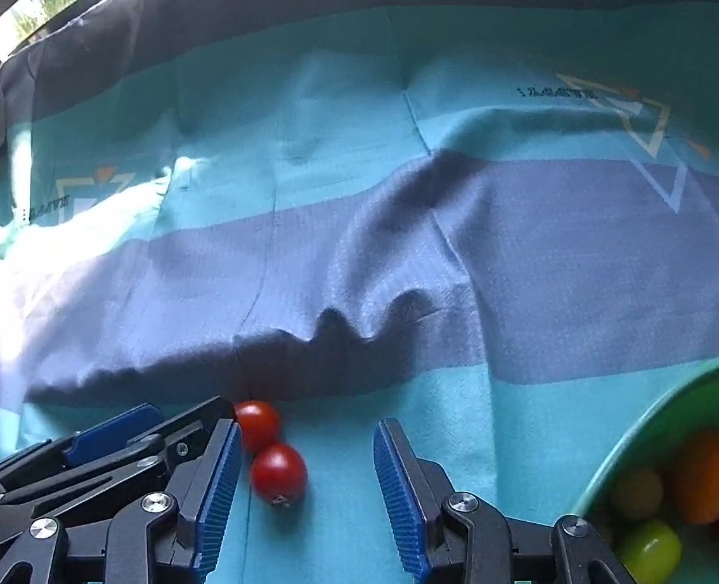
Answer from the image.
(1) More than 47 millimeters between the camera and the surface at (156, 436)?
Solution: yes
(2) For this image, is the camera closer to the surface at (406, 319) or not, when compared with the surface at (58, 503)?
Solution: no
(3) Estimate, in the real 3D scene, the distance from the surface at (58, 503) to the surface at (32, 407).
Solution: approx. 194 millimeters
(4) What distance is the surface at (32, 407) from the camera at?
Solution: approx. 195 millimeters
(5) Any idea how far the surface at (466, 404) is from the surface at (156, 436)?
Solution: approx. 118 millimeters
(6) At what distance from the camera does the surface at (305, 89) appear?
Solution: approx. 341 millimeters
